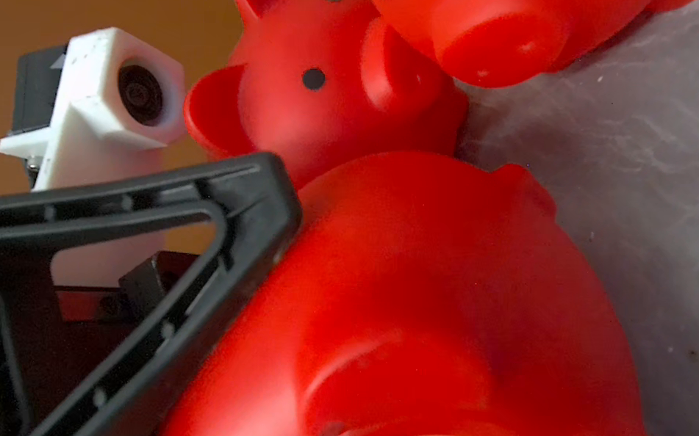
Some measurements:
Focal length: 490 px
<question>i need the depth for pixel (4, 213)
No need to be exact. Answer in a sentence.</question>
<answer>Along the camera's viewing axis, pixel (4, 213) is 11 cm out.</answer>
<question>i need the depth for pixel (318, 77)
No need to be exact. Answer in a sentence.</question>
<answer>Along the camera's viewing axis, pixel (318, 77) is 18 cm out.</answer>
<question>i need the depth for pixel (679, 373)
No need to be exact. Answer in a sentence.</question>
<answer>Along the camera's viewing axis, pixel (679, 373) is 11 cm out.</answer>
